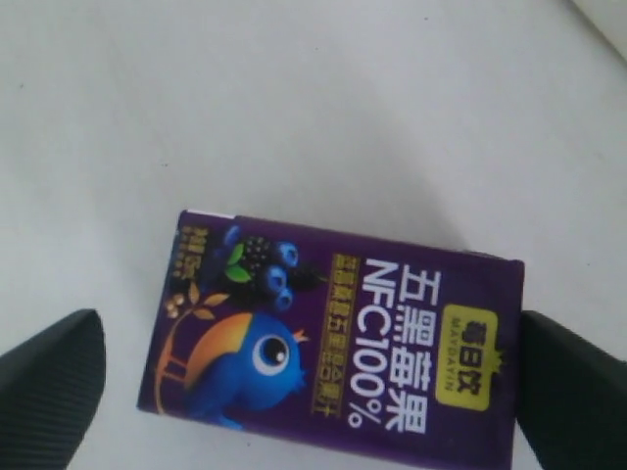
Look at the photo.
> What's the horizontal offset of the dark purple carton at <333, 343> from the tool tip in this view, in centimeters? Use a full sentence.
The sideways correction needed to align the end effector with the dark purple carton at <333, 343> is 0.6 cm right.
